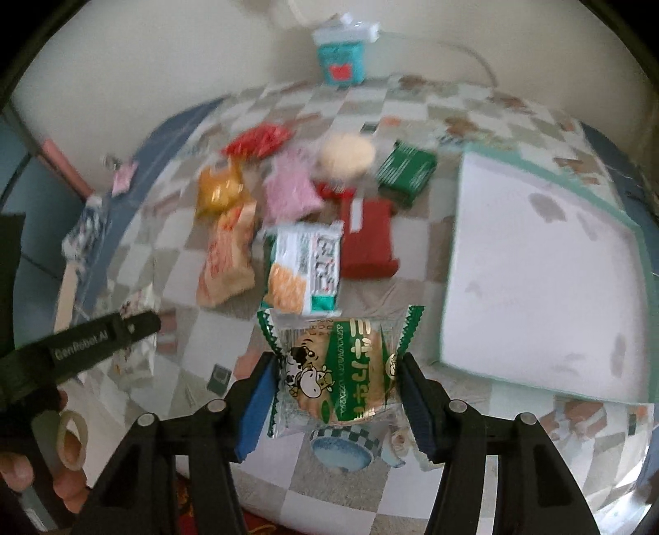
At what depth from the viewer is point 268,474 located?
0.502 ft

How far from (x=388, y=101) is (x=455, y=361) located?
0.382 m

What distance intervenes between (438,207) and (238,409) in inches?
9.08

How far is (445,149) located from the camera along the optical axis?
25.0cm

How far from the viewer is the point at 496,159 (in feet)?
0.687

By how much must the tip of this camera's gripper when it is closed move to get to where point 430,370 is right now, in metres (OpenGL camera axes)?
(0.069, -0.022, -0.040)

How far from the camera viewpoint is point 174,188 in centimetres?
31.9

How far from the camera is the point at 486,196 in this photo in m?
0.212

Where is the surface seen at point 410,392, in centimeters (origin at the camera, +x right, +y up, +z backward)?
(3.0, -4.1, -9.1)

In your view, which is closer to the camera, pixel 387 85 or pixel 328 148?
pixel 328 148

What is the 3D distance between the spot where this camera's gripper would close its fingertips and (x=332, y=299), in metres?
0.057

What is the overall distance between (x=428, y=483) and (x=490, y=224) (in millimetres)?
227

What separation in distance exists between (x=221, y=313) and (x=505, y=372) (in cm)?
24.6

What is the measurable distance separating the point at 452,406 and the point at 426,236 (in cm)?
16.9

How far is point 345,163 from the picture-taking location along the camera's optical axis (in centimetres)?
21.8

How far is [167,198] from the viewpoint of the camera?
12.34 inches

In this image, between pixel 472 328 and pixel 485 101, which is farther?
pixel 485 101

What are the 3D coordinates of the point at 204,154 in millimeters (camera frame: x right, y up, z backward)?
(-218, 228, -341)

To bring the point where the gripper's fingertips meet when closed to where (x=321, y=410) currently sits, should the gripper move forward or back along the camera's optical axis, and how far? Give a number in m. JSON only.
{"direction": "back", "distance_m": 0.033}

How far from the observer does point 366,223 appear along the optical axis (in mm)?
195

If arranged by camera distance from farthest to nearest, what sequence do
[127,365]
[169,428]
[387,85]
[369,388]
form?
1. [387,85]
2. [127,365]
3. [369,388]
4. [169,428]

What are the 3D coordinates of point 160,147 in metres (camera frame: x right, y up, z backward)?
(-0.406, 0.335, -0.419)

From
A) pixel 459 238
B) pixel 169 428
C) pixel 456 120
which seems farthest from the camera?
pixel 456 120

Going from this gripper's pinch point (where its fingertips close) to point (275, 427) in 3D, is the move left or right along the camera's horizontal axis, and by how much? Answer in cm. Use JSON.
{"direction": "left", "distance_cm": 2.8}

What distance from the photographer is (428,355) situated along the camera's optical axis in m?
0.174

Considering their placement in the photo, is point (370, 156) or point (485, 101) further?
point (485, 101)

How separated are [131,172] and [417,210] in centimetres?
58.0
